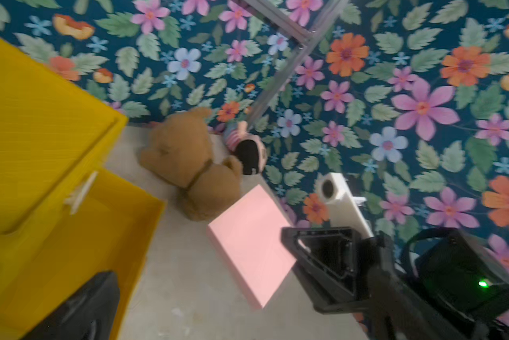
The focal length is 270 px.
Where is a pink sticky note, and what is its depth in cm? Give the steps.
Pixel: (245, 232)
Edges: (228, 265), (280, 234)
Size in the image = √((280 - 228)² + (265 - 234)²) = 61 px
Real size ≈ 5.6 cm
Depth = focal length · real size / size in the image = 270 · 5.6 / 61 = 24.8 cm
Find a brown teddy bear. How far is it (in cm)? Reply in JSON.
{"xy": [176, 157], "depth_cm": 54.8}
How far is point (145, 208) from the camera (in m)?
0.383
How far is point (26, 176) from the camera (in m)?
0.203
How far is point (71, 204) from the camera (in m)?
0.247
